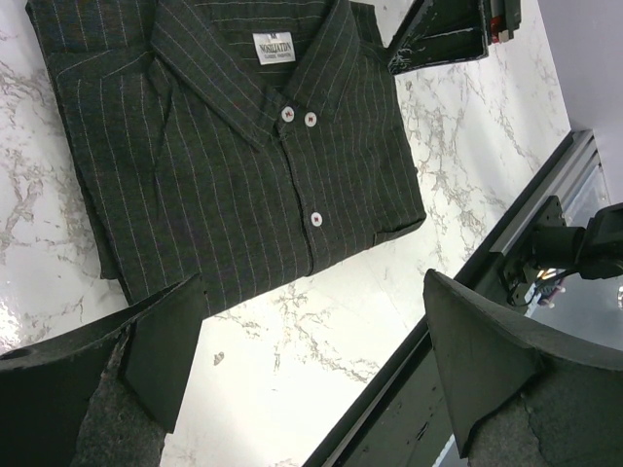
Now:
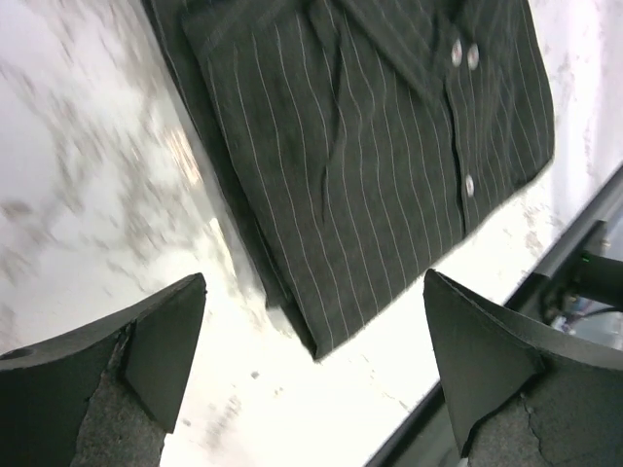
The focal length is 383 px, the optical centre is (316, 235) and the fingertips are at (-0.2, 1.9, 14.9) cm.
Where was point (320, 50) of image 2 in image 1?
[156, 96]
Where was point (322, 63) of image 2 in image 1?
[157, 104]
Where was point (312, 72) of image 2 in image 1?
[148, 108]
